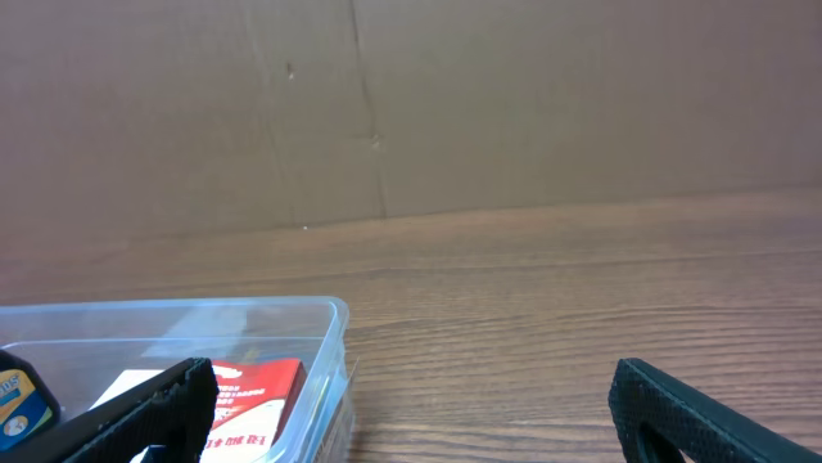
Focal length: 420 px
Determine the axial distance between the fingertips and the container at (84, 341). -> 19.5 cm.
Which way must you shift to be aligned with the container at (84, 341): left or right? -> Left.
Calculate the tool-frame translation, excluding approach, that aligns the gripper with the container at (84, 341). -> Left by 26.6 cm, down by 15.2 cm.
